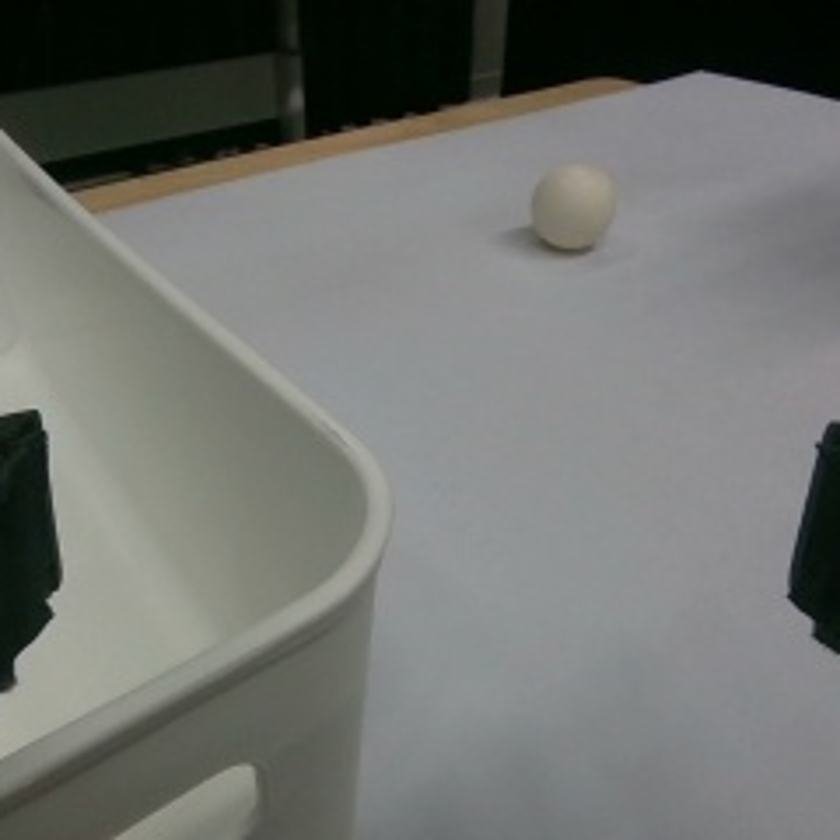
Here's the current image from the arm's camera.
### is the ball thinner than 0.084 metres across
Yes.

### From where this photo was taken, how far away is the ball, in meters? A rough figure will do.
0.35 metres.

